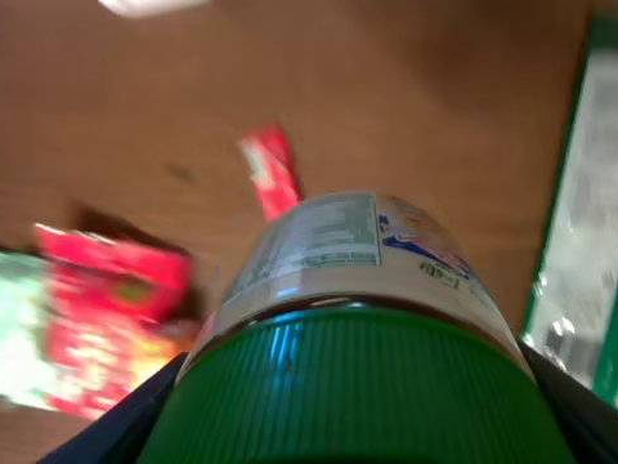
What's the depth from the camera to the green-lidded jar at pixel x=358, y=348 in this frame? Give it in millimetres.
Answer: 56 millimetres.
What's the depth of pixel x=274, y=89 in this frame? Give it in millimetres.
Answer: 333 millimetres.
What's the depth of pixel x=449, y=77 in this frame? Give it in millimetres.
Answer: 307 millimetres.
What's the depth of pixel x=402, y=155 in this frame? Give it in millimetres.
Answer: 319 millimetres.
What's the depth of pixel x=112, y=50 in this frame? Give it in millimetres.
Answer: 356 millimetres.
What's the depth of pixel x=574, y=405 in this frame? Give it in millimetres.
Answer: 63 millimetres.
